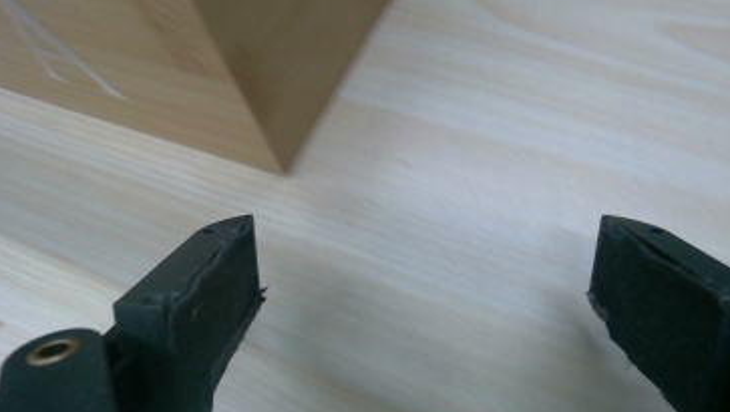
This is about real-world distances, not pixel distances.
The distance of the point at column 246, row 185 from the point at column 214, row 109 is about 1.1 inches.
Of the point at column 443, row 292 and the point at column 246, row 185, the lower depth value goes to the point at column 443, row 292.
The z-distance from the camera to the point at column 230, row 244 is 3.1 inches.
